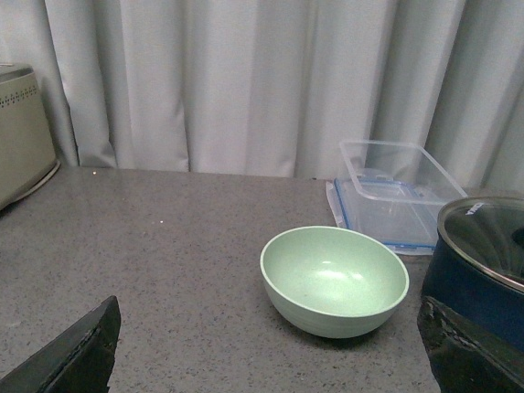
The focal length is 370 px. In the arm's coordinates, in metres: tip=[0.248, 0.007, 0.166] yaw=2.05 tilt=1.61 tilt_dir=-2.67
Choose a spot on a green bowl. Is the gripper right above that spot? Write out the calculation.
Green bowl: pixel (334, 281)
Going straight down, the gripper lands: below the picture
Error right in the picture ≈ 0.101 m
Error up in the picture ≈ 0.244 m
Picture right, in the arm's axes = (cos(yaw), sin(yaw)) = (cos(2.05), sin(2.05)) = (-0.461, 0.887)
Picture up, in the arm's axes = (-sin(yaw), cos(yaw)) = (-0.887, -0.461)
Move = error right · picture right + error up · picture up = 0.101 · (-0.461, 0.887) + 0.244 · (-0.887, -0.461) = (-0.263, -0.023) m
Goal = tip + move = (0.248, 0.007) + (-0.263, -0.023) = (-0.015, -0.016) m
Length of the move = √((-0.263)² + (-0.023)²) = 0.264 m
Lined up (within 0.02 m)? 0.264 ≥ 0.02, so no
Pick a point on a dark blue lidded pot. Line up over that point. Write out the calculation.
Dark blue lidded pot: pixel (483, 265)
Going straight down, the gripper lands: below the picture
Error right in the picture ≈ 0.191 m
Error up in the picture ≈ 0.162 m
Picture right, in the arm's axes = (cos(yaw), sin(yaw)) = (cos(2.05), sin(2.05)) = (-0.461, 0.887)
Picture up, in the arm's axes = (-sin(yaw), cos(yaw)) = (-0.887, -0.461)
Move = error right · picture right + error up · picture up = 0.191 · (-0.461, 0.887) + 0.162 · (-0.887, -0.461) = (-0.232, 0.095) m
Goal = tip + move = (0.248, 0.007) + (-0.232, 0.095) = (0.016, 0.102) m
Length of the move = √((-0.232)² + 0.095²) = 0.251 m
Lined up before moving (within 0.02 m)? 0.251 ≥ 0.02, so no
